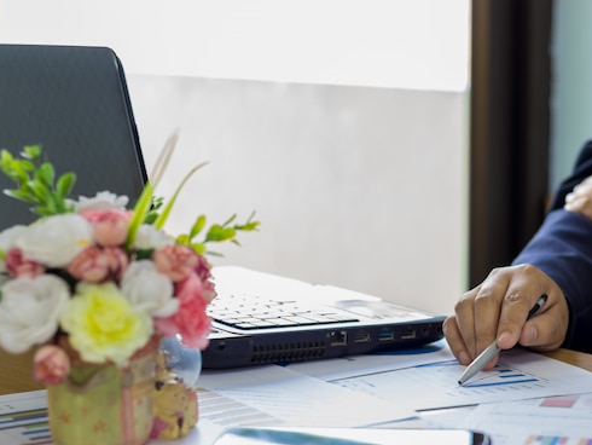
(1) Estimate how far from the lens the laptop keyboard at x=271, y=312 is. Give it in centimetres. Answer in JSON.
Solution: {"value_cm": 120.7}
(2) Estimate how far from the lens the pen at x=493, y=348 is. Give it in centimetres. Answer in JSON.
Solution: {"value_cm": 112.4}
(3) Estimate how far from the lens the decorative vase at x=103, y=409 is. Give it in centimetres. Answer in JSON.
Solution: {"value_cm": 91.3}
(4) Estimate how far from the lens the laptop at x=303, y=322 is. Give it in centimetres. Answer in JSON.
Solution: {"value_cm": 116.5}
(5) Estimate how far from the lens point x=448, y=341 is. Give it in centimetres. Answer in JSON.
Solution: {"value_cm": 117.1}
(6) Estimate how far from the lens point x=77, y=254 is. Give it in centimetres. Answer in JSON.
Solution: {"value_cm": 88.0}
